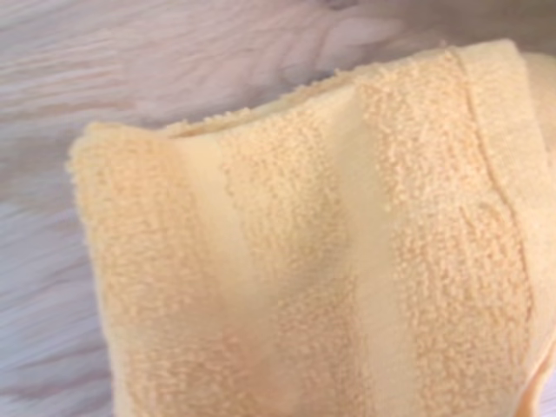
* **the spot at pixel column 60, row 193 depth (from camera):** 7 in
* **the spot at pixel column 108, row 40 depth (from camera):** 7 in
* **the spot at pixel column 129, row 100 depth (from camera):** 7 in
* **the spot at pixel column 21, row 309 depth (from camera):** 7 in
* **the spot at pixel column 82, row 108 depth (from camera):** 7 in
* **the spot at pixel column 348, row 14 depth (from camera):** 7 in
